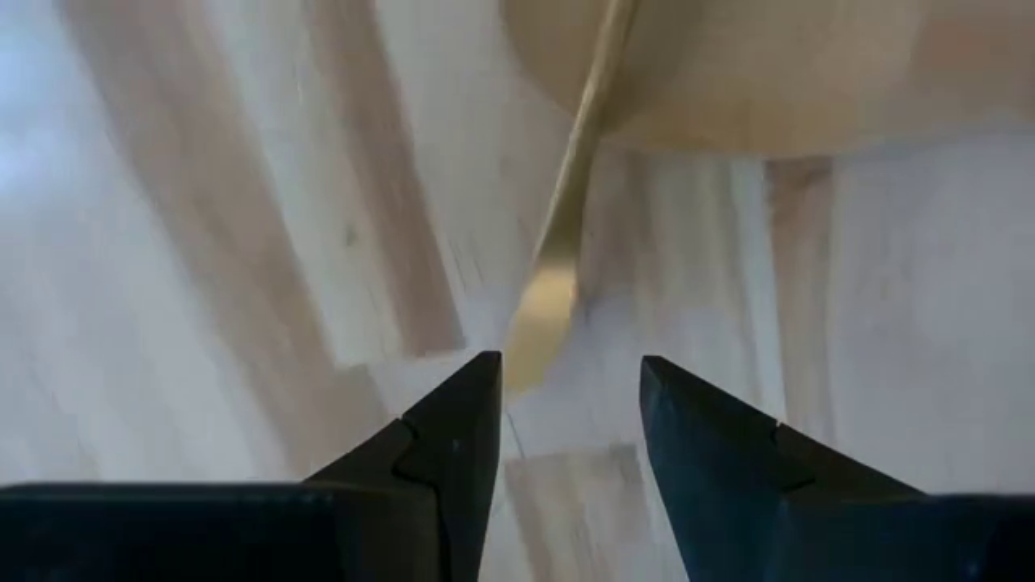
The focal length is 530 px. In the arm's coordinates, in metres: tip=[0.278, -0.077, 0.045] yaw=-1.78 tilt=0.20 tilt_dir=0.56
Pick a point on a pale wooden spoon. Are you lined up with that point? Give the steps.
Pale wooden spoon: at (558, 275)
Going straight down, the gripper lands at: (577, 329)
Gap right in the picture ≈ -0.005 m
Gap up in the picture ≈ 0.016 m
Picture right, in the arm's axes = (cos(yaw), sin(yaw)) = (cos(-1.78), sin(-1.78)) = (-0.208, -0.978)
Picture up, in the arm's axes = (-sin(yaw), cos(yaw)) = (0.978, -0.208)
Move = gap right × picture right + gap up × picture up = -0.005 × (-0.208, -0.978) + 0.016 × (0.978, -0.208) = (0.017, 0.002) m
New position = tip + move = (0.278, -0.077) + (0.017, 0.002) = (0.295, -0.075) m
Distance to move = √(0.017² + 0.002²) = 0.017 m
Lined up (within 0.02 m)? 0.017 < 0.02, so yes
